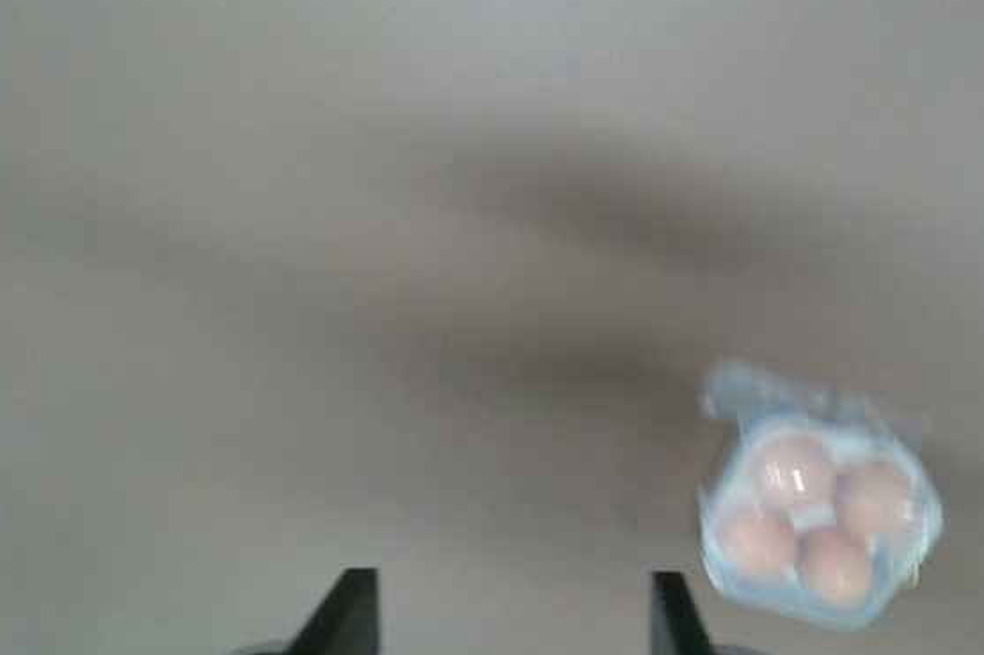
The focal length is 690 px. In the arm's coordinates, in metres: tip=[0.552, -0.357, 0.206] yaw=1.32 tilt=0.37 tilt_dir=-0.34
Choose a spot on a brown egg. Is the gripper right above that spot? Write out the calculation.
Brown egg: pixel (833, 568)
Where the gripper would land: (549, 278)
Error right in the picture ≈ 0.149 m
Error up in the picture ≈ -0.142 m
Picture right, in the arm's axes = (cos(yaw), sin(yaw)) = (cos(1.32), sin(1.32)) = (0.248, 0.969)
Picture up, in the arm's axes = (-sin(yaw), cos(yaw)) = (-0.969, 0.248)
Move = error right * picture right + error up * picture up = 0.149 * (0.248, 0.969) + (-0.142) * (-0.969, 0.248) = (0.175, 0.109) m
Target = tip + move = (0.552, -0.357) + (0.175, 0.109) = (0.727, -0.248) m
Distance to move = sqrt(0.175^2 + 0.109^2) = 0.206 m
Lined up (within 0.02 m)? 0.206 >= 0.02, so no
